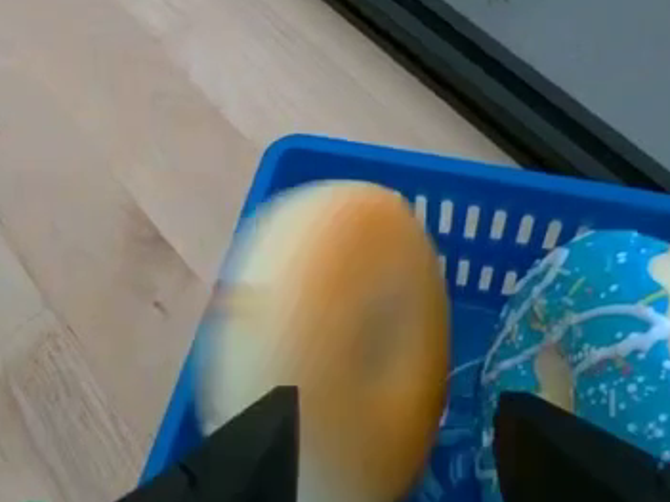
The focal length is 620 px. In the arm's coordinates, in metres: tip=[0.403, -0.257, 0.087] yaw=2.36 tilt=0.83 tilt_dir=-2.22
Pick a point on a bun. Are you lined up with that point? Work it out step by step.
Bun: pixel (329, 350)
Spot straight below the gripper: (403, 456)
Offset right in the picture ≈ -0.013 m
Offset up in the picture ≈ 0.016 m
Picture right, in the arm's axes = (cos(yaw), sin(yaw)) = (cos(2.36), sin(2.36)) = (-0.710, 0.704)
Picture up, in the arm's axes = (-sin(yaw), cos(yaw)) = (-0.704, -0.710)
Move = offset right · picture right + offset up · picture up = -0.013 · (-0.710, 0.704) + 0.016 · (-0.704, -0.710) = (-0.002, -0.021) m
Target = tip + move = (0.403, -0.257) + (-0.002, -0.021) = (0.401, -0.278) m
Length of the move = √((-0.002)² + (-0.021)²) = 0.021 m
Lined up (within 0.02 m)? 0.021 ≥ 0.02, so no
